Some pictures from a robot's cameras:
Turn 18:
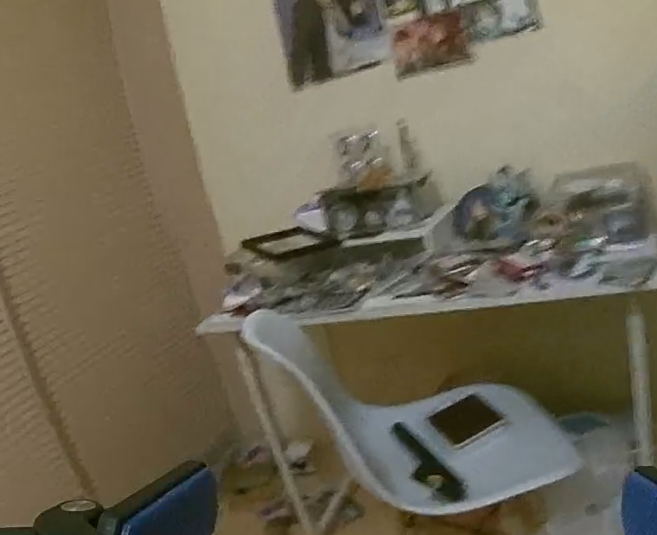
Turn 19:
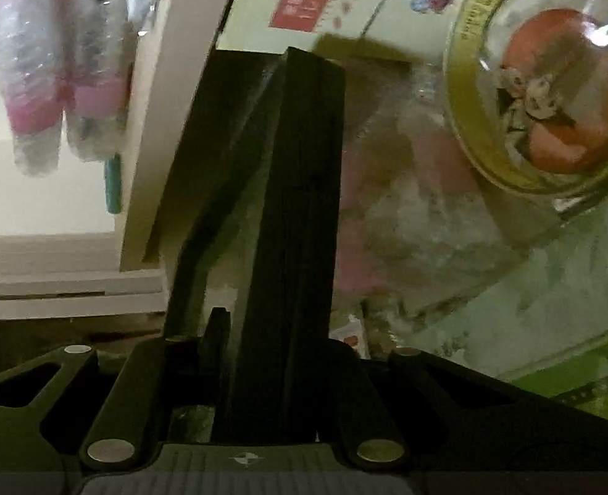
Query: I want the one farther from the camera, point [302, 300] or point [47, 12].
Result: point [47, 12]
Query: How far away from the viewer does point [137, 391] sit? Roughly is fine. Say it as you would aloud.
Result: seven centimetres
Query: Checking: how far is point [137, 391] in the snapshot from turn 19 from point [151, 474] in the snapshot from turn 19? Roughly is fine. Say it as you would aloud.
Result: two centimetres
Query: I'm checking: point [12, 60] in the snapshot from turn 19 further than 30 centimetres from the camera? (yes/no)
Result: no
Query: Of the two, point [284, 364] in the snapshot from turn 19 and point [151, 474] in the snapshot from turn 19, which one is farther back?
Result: point [284, 364] in the snapshot from turn 19
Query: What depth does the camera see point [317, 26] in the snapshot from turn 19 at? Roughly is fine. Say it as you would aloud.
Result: thirteen centimetres
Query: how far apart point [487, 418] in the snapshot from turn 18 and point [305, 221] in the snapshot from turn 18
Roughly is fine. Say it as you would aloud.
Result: sixty-five centimetres
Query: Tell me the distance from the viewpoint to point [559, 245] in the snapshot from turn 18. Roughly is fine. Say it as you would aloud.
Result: one hundred twenty centimetres
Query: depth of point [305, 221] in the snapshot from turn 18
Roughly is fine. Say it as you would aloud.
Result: one hundred fifty-six centimetres
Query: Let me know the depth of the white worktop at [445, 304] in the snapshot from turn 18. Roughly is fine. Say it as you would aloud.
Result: one hundred thirteen centimetres
